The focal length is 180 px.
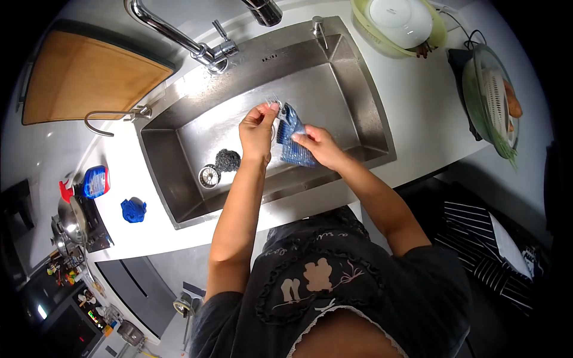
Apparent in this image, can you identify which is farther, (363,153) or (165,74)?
(363,153)

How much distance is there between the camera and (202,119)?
662mm

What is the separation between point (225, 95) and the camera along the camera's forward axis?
57.8 cm

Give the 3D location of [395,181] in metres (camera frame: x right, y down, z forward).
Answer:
(0.329, -0.016, 0.441)

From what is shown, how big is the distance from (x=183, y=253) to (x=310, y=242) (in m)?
1.74

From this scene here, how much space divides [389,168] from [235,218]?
1.338 ft

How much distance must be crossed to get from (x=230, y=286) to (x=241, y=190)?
0.16m

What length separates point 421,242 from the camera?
9.62 inches

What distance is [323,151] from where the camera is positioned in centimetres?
34.3

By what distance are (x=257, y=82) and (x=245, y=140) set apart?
39.2 centimetres

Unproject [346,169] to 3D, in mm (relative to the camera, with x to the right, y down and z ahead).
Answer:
(132, -36, 341)

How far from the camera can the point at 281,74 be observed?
55.3 cm

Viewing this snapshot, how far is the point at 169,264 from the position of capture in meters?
1.60

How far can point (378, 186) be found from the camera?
33.1 centimetres

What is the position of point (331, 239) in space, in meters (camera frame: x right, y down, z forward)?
(0.093, 0.092, 0.305)

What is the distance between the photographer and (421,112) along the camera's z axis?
1.210ft

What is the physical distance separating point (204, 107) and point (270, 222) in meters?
0.48

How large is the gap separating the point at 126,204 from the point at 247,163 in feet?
1.96

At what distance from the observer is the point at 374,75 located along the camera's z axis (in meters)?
0.37

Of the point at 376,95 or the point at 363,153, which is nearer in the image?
the point at 376,95
